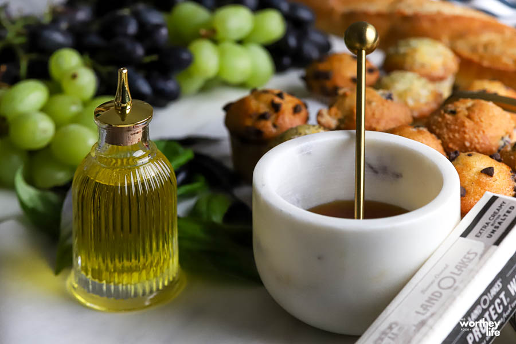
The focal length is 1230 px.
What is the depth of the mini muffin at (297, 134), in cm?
65.0
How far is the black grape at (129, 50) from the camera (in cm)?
78.0
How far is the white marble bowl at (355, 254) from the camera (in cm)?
57.4
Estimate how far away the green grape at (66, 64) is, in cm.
75.5
